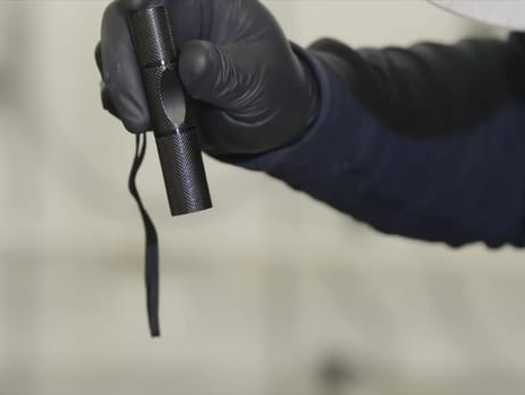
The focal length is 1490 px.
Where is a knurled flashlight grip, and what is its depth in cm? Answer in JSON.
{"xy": [170, 113], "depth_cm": 90.0}
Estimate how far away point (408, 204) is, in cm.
118.8
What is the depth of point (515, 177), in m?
1.208
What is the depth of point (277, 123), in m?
1.042
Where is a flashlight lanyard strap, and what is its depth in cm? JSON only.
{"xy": [149, 239], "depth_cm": 99.4}
